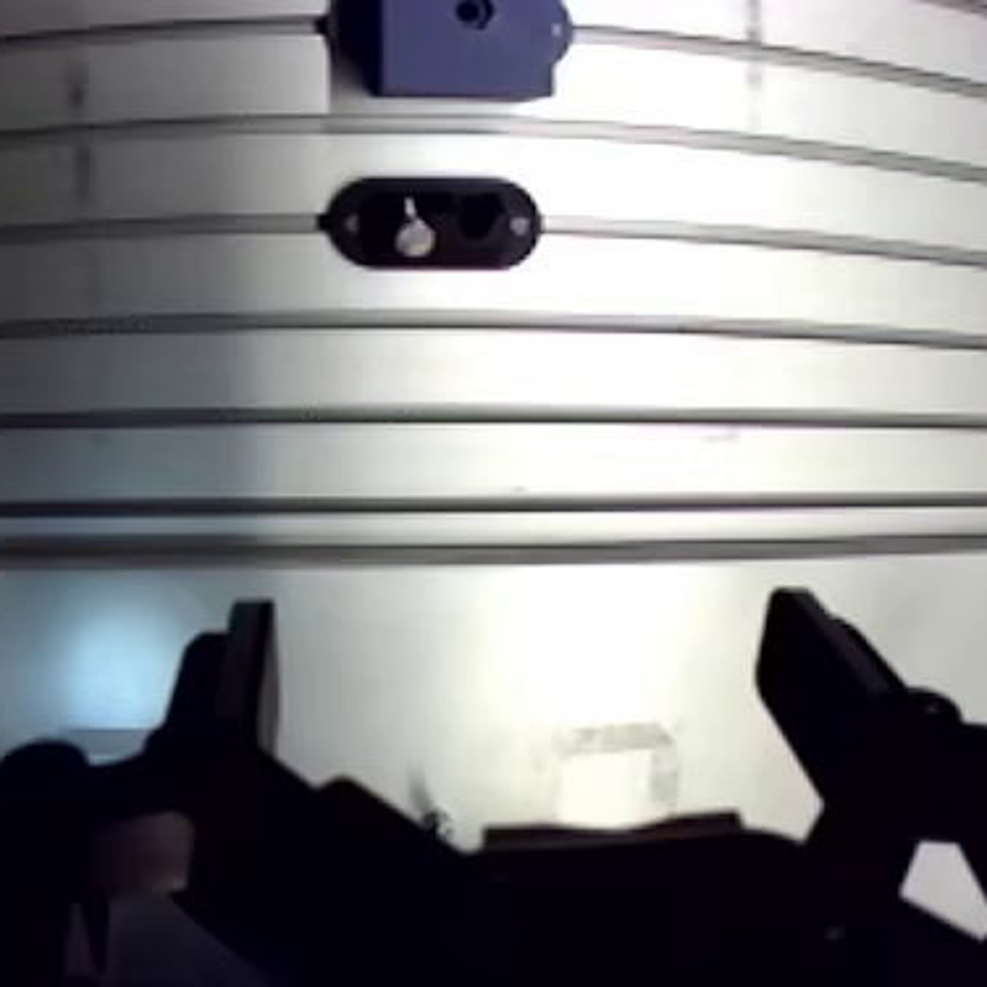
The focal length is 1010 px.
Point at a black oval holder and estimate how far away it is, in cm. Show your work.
Pixel: (434, 221)
Edges: (318, 223), (539, 223)
Apparent span = 539 - 318 = 221 px
Actual span ~ 10.9 cm
Distance from the camera = focal length * actual span / apparent span = 1010 * 10.9 / 221 = 49.8 cm
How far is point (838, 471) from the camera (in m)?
0.54
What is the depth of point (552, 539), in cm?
54.9
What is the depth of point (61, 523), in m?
0.54
